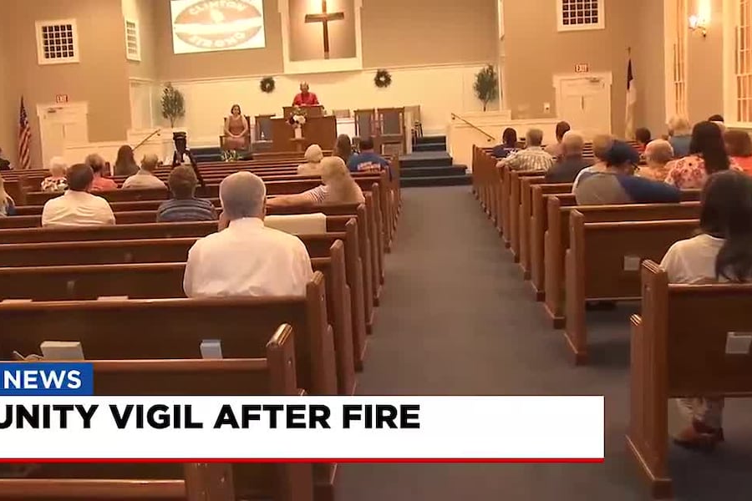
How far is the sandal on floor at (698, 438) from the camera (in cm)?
312.9
